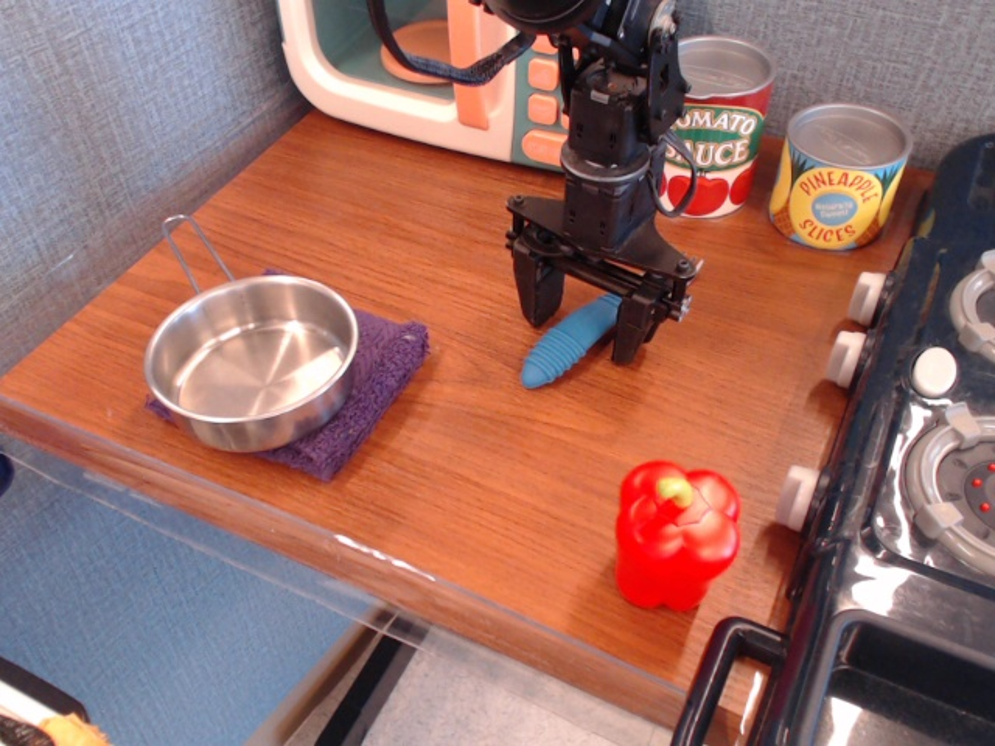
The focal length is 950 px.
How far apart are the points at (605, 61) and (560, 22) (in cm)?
10.8
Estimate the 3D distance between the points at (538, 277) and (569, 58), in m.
0.121
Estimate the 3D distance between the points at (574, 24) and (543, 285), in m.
0.191
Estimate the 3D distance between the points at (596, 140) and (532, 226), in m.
0.078
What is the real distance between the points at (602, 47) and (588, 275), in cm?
13.2
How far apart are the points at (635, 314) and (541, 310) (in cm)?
6.8
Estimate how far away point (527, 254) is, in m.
0.473
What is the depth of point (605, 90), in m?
0.395
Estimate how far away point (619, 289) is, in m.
0.464
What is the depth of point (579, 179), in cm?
41.5
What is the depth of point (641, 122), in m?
0.404
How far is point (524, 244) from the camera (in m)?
0.473
